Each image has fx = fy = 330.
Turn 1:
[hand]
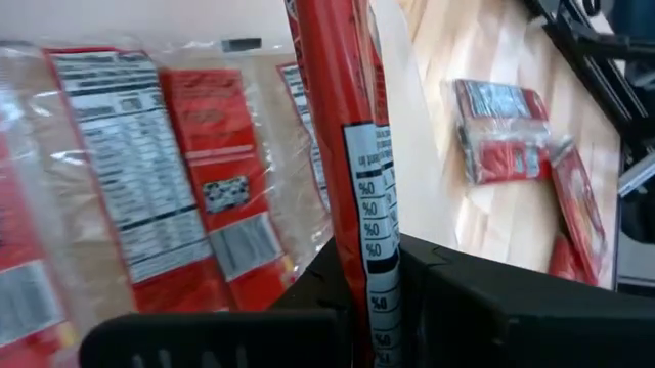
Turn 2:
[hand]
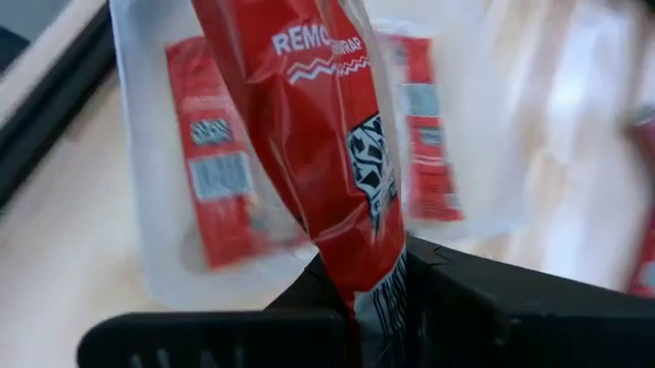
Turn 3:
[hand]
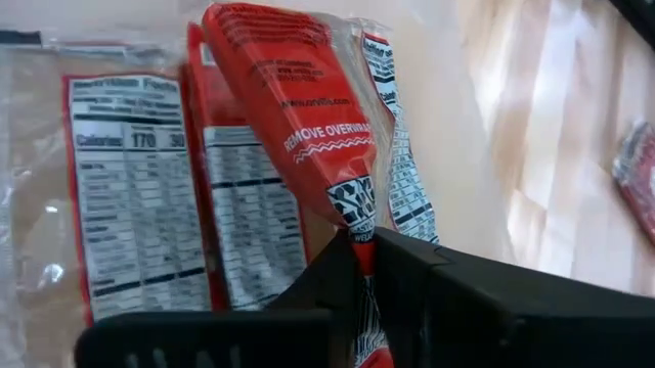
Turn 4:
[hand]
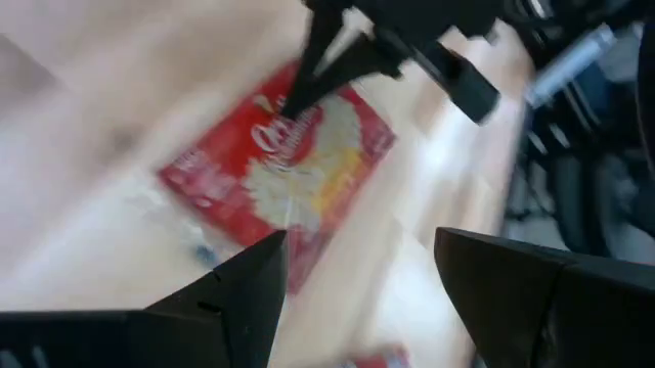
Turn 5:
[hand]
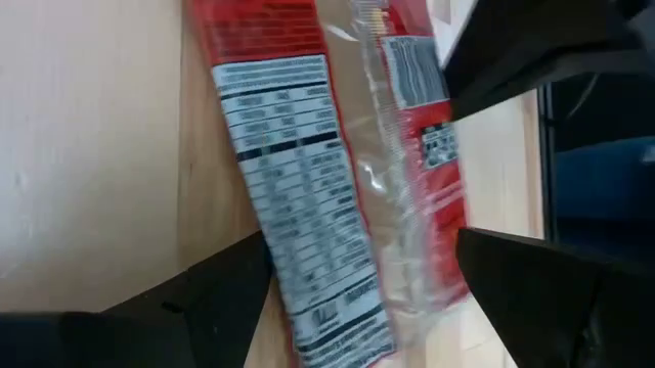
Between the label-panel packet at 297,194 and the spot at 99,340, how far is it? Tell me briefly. Estimated: 0.057 m.
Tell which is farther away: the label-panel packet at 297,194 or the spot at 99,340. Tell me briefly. The more distant is the label-panel packet at 297,194.
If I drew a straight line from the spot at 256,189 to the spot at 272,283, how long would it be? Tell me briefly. ~0.033 m
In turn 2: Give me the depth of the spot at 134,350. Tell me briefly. 0.037 m or so.
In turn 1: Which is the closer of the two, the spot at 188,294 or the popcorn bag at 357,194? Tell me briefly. The popcorn bag at 357,194 is in front.
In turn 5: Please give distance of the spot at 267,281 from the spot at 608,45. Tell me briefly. I'd say 0.141 m.
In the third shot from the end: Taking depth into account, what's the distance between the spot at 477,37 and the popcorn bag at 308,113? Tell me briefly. About 0.296 m, straight-line.
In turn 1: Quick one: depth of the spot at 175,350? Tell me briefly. Somewhere near 0.037 m.
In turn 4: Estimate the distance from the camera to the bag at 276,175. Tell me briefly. Roughly 0.221 m from the viewpoint.
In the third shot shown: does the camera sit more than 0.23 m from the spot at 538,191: Yes.
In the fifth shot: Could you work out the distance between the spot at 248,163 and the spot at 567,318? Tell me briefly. Estimated: 0.076 m.
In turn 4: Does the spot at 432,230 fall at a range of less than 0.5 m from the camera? Yes.
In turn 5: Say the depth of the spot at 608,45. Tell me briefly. That's 0.115 m.
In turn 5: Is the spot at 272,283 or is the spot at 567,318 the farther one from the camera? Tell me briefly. I think the spot at 272,283.
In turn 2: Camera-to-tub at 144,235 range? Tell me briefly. Somewhere near 0.218 m.
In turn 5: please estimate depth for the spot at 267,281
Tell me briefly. I'd say 0.099 m.
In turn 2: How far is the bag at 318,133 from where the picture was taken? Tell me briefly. Somewhere near 0.058 m.
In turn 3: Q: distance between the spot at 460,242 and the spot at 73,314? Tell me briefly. It's about 0.227 m.
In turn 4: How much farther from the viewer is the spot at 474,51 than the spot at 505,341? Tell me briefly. The spot at 474,51 is farther by 0.414 m.
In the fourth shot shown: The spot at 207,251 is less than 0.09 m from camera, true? No.
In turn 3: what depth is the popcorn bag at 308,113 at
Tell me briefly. 0.098 m from the camera.
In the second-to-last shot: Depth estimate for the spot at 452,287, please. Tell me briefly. Around 0.092 m.
